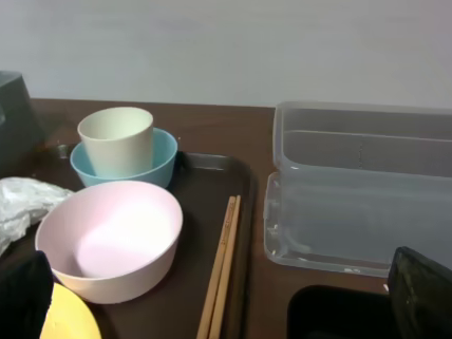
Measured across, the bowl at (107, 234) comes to 11.6 centimeters.
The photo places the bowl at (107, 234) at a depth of 33.1 centimeters.
